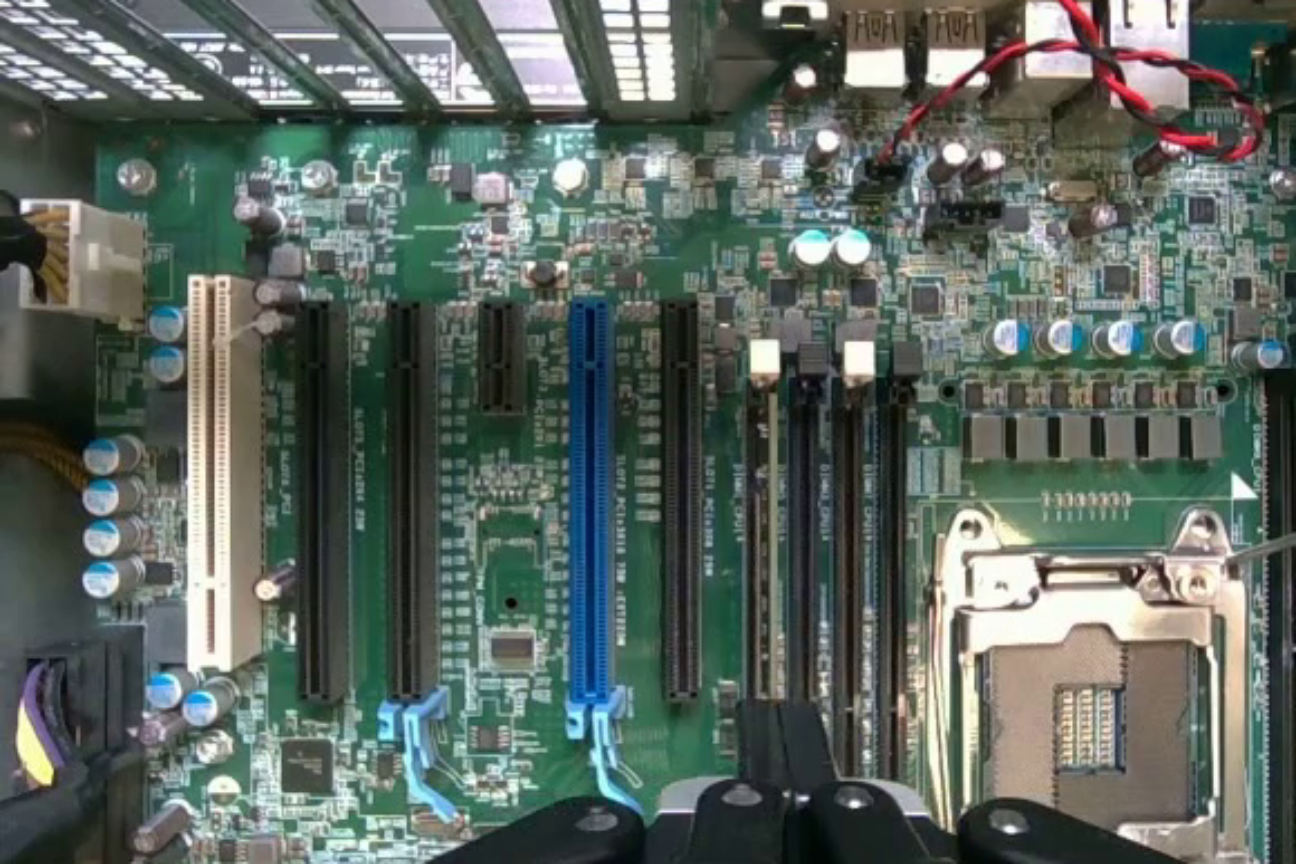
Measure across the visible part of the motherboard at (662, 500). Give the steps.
Actual span ≈ 27.0 cm
Endpoints: (96, 520), (1264, 480)
Apparent span = sqrt((1264 - 96)^2 + (520 - 480)^2) = 1169 px
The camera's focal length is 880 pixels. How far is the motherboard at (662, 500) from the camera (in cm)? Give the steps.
Distance = focal length * actual span / apparent span = 880 * 27.0 / 1169 = 20.3 cm
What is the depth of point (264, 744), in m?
0.202
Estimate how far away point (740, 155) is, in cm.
20.7
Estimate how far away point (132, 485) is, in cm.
19.9
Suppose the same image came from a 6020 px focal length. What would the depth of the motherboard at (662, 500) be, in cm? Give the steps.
Distance = focal length * actual span / apparent span = 6020 * 27.0 / 1169 = 139.0 cm
